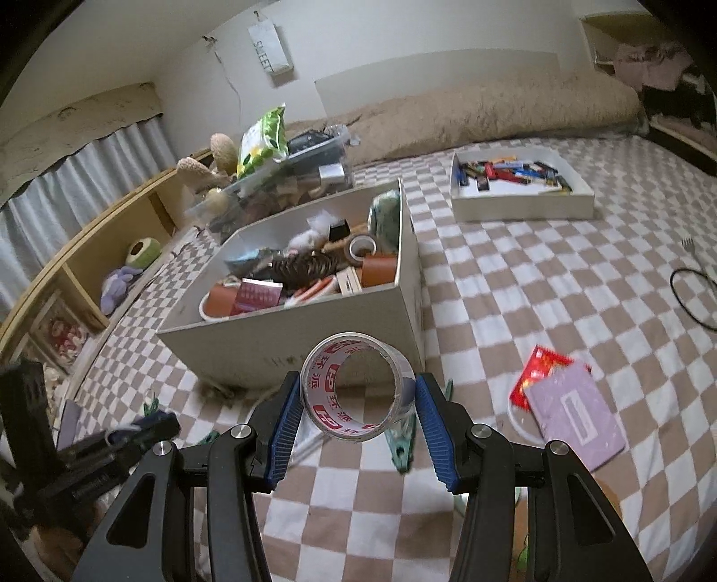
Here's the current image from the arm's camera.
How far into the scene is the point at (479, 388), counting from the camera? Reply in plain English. The point at (479, 388) is at a depth of 8.8 inches.
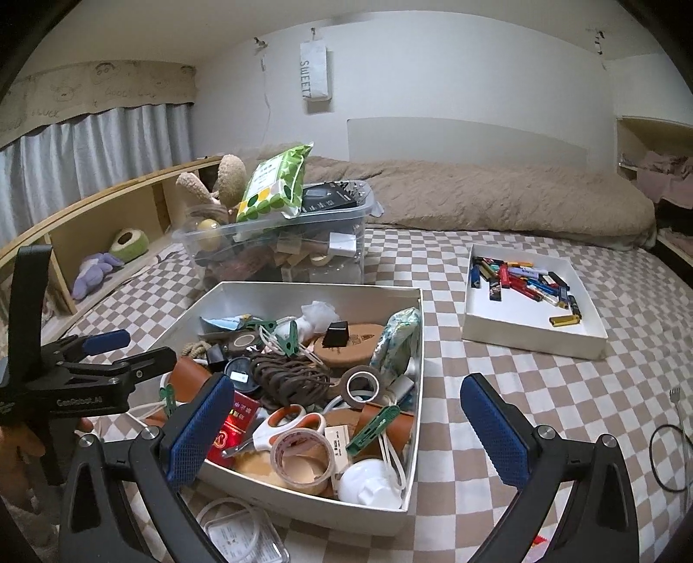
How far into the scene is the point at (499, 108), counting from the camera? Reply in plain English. The point at (499, 108) is at a depth of 31.2 inches.
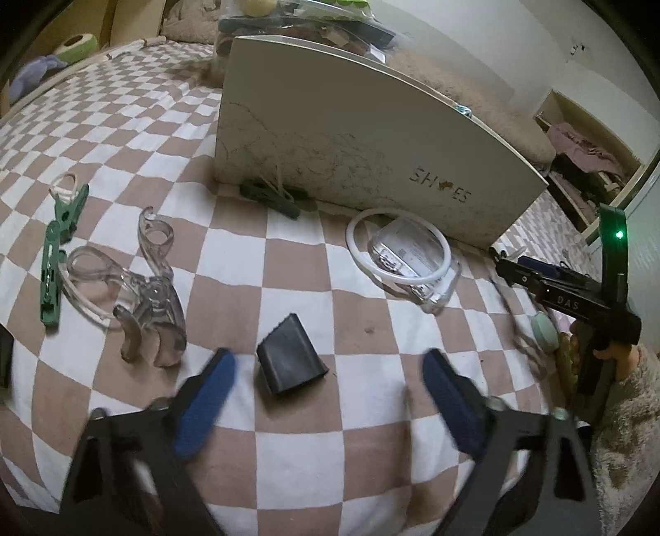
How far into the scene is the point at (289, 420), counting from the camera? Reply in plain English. The point at (289, 420) is at a depth of 3.8 inches.
